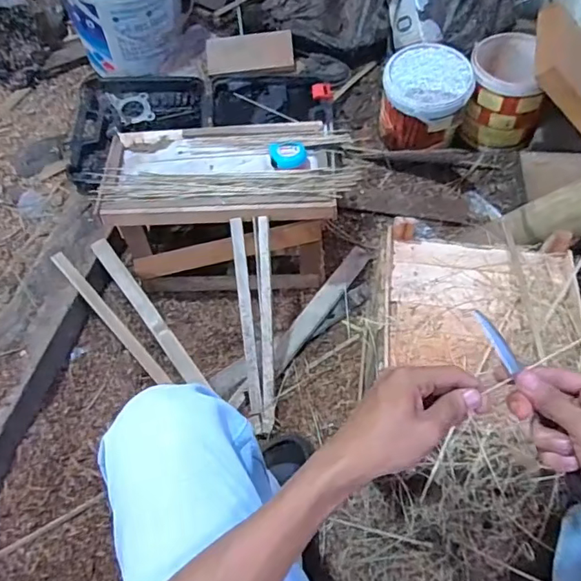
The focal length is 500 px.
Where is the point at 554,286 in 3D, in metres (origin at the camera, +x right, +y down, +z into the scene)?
(0.347, -0.006, 0.662)

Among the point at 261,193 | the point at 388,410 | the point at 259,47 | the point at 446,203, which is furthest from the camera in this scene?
the point at 259,47

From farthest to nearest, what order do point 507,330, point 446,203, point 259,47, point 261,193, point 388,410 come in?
point 259,47 > point 446,203 > point 261,193 > point 507,330 > point 388,410

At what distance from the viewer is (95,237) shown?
0.952m

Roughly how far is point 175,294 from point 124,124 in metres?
0.415

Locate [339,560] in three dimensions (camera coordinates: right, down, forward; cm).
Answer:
(7.2, 39.3, 75.5)

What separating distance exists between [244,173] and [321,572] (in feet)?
2.052

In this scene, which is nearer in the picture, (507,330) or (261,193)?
(507,330)

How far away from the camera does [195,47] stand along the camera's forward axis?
125.0cm

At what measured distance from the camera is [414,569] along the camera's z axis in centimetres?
73.4

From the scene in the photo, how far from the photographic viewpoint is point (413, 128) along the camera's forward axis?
1.076 m

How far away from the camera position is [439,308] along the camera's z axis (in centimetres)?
64.9

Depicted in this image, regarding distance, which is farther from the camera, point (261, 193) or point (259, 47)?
point (259, 47)

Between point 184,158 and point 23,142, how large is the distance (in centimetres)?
55.7

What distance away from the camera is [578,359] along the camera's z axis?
1.982ft

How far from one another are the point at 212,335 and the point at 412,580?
503 millimetres

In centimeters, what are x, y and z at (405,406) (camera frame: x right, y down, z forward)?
(8.5, 8.5, 37.6)

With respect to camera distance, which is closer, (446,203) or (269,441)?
(269,441)

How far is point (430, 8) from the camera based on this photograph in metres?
1.133

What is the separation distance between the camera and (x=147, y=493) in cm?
39.1

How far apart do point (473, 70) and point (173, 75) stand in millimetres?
703

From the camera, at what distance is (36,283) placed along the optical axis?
2.995ft

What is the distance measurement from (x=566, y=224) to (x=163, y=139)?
2.285ft
